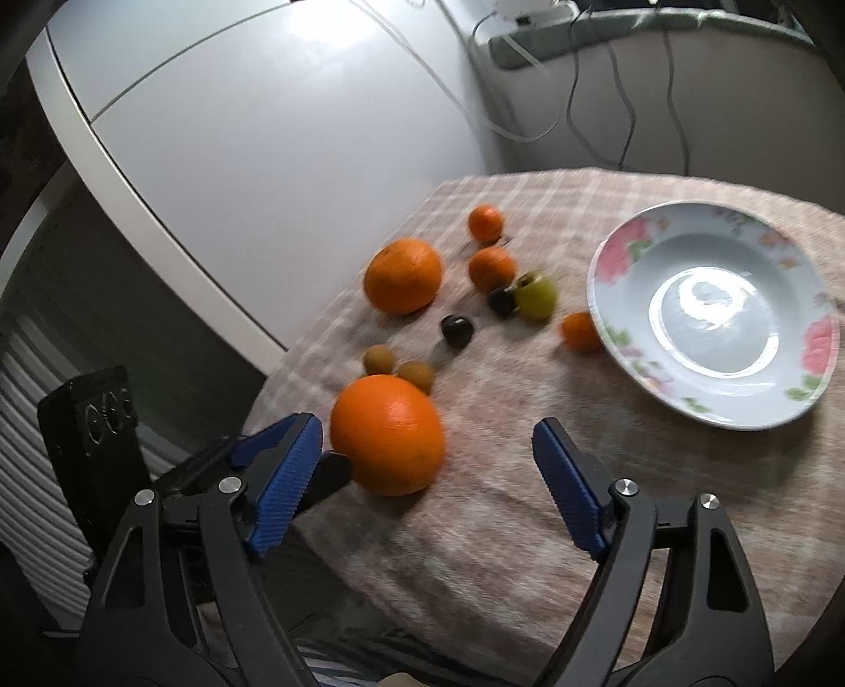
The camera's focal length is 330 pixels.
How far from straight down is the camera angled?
50 degrees
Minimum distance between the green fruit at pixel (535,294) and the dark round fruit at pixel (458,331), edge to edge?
3.5 centimeters
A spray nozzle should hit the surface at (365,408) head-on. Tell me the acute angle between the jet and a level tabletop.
77 degrees
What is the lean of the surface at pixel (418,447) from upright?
26 degrees
